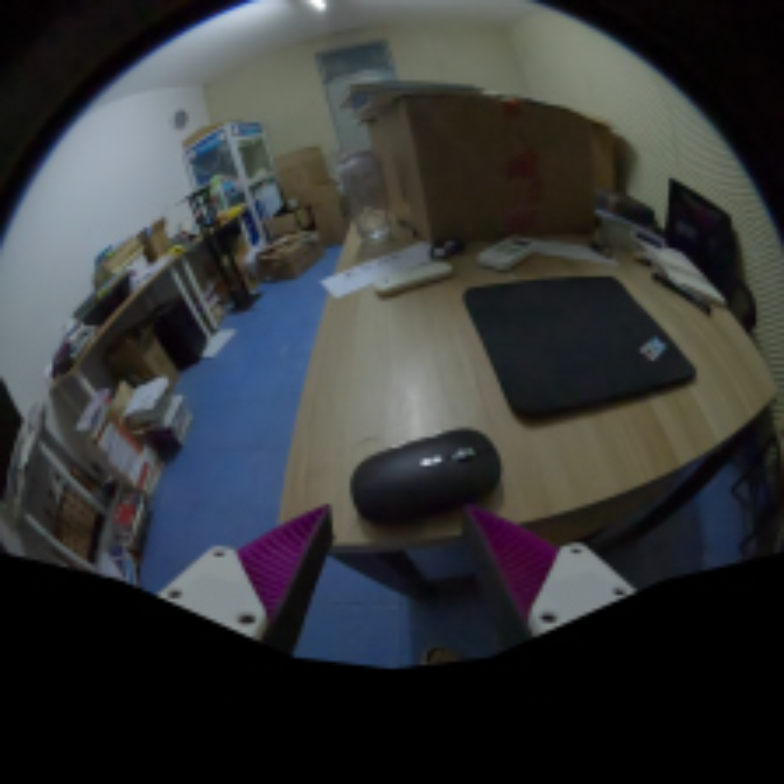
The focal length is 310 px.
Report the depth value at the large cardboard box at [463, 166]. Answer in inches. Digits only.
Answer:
16.0
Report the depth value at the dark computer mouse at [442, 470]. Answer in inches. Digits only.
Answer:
7.5
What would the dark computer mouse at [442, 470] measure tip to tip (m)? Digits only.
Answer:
0.101
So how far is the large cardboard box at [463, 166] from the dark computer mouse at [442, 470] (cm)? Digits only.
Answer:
49.5
